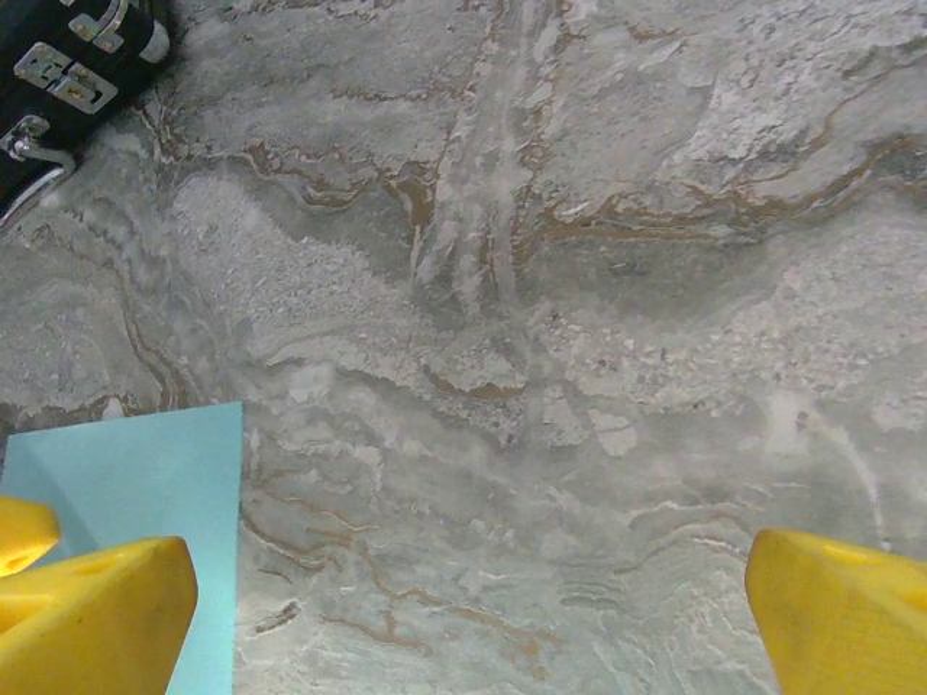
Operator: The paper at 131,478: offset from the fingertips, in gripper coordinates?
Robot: 16.4 centimetres to the left; 10.3 centimetres down; 15.3 centimetres forward
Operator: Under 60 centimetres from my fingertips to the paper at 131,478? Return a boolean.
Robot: True
